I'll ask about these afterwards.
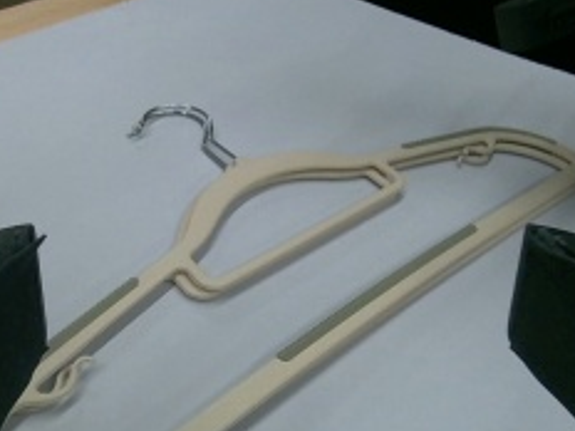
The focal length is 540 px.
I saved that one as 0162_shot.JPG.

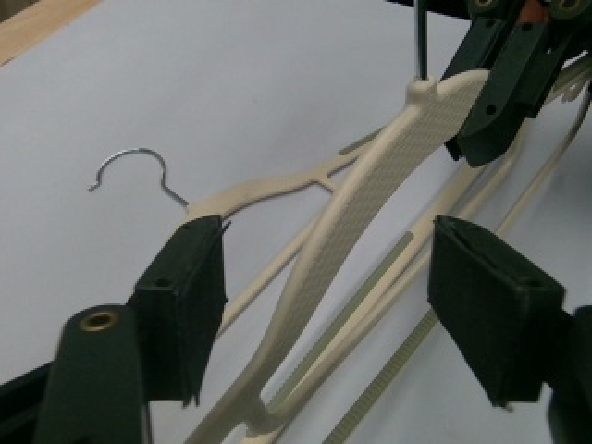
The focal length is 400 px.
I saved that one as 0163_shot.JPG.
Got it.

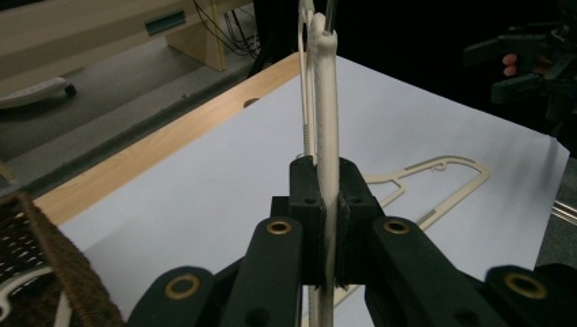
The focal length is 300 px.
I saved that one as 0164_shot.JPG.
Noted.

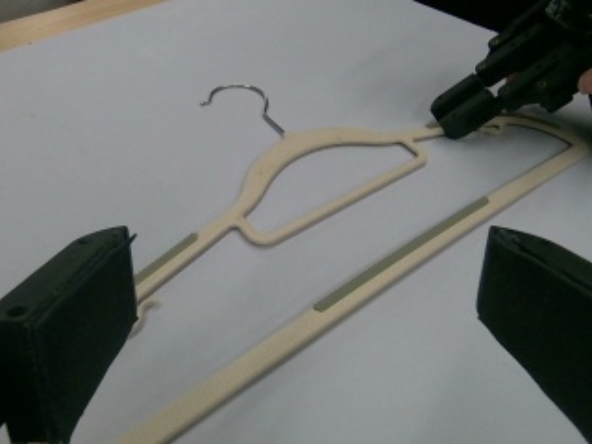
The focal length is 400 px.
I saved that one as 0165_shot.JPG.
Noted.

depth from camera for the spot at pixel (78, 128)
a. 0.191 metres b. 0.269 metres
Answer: b
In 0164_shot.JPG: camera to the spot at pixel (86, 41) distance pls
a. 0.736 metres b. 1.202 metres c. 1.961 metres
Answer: b
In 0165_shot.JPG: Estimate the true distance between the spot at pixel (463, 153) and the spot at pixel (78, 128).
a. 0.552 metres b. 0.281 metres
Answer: b
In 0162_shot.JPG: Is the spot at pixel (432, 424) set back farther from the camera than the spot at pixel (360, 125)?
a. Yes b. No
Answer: b
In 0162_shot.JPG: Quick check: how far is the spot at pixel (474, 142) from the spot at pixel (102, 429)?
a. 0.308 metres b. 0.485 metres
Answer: a
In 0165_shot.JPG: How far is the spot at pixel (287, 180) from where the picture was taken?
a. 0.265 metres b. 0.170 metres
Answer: a
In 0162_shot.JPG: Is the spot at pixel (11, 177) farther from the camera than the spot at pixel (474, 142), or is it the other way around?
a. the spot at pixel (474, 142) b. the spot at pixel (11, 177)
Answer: a
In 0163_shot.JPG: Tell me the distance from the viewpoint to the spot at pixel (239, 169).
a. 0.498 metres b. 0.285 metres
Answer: b
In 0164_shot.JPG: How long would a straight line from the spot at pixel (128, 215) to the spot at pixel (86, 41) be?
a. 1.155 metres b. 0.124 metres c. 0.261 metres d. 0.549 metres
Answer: a
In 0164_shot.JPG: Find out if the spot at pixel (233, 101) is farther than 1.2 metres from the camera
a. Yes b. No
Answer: b
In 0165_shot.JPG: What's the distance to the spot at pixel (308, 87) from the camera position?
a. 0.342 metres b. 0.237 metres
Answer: a
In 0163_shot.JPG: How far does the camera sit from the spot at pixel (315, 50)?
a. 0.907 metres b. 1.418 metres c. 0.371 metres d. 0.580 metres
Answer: c
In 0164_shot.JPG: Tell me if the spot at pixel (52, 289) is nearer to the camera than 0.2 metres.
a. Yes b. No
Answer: b
